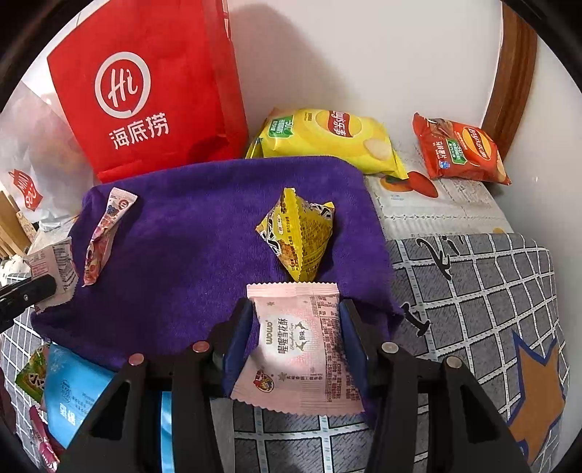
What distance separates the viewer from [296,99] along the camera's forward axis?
11.12 inches

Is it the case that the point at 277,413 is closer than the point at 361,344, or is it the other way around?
the point at 361,344

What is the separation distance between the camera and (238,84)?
238 millimetres

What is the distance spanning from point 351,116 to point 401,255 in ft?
0.66

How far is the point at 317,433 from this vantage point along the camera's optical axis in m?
0.11

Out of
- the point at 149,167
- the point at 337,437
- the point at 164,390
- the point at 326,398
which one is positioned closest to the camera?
the point at 164,390

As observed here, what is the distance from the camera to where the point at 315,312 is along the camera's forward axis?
10.7 centimetres

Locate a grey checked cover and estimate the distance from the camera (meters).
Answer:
(473, 291), 0.157 meters

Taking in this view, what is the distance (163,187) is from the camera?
22.0cm

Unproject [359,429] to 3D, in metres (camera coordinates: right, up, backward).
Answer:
(0.042, -0.121, -0.108)

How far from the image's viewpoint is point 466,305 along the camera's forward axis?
151mm

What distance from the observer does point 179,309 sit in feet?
0.52

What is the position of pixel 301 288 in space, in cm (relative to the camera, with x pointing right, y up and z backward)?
(0.3, -2.2, -11.8)

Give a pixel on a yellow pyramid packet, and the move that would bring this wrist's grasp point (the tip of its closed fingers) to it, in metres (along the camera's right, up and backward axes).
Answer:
(300, 232), offset (0.001, 0.045, 0.001)

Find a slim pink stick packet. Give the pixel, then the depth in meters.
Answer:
(107, 232), 0.185 meters

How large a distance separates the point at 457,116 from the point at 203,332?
19.73 inches

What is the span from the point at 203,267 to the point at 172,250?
0.137 feet

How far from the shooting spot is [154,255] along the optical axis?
0.19 m

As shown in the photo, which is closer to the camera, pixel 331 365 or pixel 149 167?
pixel 331 365

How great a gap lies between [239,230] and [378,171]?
170 millimetres
